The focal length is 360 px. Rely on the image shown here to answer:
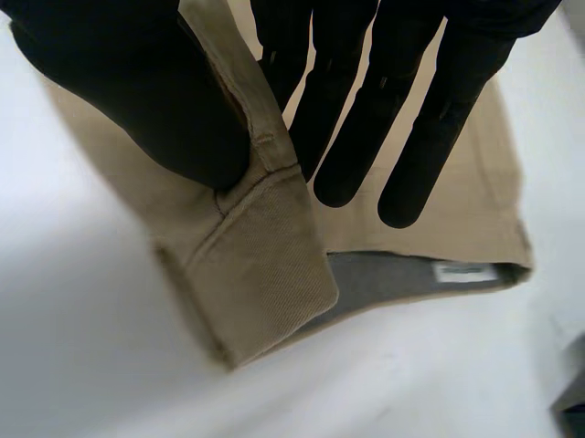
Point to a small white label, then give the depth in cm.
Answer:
(463, 273), 29.4 cm

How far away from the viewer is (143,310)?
18.8 cm

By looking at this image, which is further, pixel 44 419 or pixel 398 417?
pixel 398 417

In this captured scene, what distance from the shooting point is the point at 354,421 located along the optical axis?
0.715 feet

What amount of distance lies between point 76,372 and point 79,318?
0.081 ft

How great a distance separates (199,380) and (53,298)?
0.083m

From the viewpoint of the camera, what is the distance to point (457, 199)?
317 millimetres

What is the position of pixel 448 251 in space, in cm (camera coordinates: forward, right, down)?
(29.2, 12.9, 2.9)

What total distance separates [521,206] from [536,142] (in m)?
0.103

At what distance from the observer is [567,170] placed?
0.420 meters

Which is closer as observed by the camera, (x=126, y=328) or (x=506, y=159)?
(x=126, y=328)

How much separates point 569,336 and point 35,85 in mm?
459

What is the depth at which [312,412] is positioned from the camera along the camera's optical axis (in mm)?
209

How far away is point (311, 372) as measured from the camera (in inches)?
8.50

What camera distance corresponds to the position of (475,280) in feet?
0.978

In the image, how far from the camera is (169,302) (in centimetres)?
19.5

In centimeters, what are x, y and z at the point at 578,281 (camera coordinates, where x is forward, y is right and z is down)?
(36.0, 29.2, 6.6)

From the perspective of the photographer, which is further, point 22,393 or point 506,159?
point 506,159
